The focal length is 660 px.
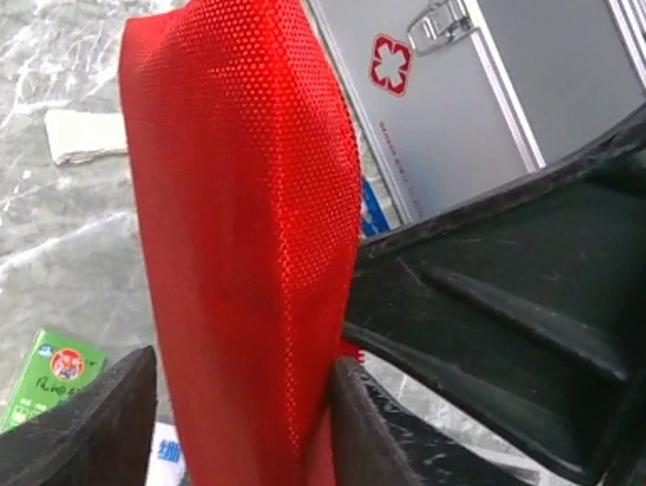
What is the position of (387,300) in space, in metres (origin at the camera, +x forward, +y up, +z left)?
(0.156, -0.014, -0.015)

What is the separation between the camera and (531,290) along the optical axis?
140 mm

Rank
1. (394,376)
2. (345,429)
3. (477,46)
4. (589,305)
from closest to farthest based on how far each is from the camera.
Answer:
(345,429) < (589,305) < (477,46) < (394,376)

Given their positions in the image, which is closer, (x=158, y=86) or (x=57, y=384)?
(x=158, y=86)

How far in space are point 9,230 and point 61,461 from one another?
0.273m

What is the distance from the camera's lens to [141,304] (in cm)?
34.9

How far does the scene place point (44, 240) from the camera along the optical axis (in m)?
0.329

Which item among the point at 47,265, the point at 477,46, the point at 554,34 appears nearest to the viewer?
the point at 47,265

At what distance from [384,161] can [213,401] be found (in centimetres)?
33.8

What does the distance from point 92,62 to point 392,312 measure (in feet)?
0.934

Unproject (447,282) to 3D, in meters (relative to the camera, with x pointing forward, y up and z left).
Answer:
(0.147, -0.009, -0.027)

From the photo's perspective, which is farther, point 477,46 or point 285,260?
point 477,46

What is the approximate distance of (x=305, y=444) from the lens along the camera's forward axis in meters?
0.133

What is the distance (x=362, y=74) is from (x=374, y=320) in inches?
12.60

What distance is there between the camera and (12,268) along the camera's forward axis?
0.316m

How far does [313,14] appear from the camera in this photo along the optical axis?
1.521 feet

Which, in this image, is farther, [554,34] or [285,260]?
[554,34]

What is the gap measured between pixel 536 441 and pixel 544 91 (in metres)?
0.439

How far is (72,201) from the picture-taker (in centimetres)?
34.2

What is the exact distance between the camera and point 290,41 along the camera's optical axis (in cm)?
11.3

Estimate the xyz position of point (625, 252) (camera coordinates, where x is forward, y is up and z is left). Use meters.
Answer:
(0.131, -0.002, -0.058)

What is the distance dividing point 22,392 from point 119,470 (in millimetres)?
212

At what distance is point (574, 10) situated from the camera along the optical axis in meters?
0.494
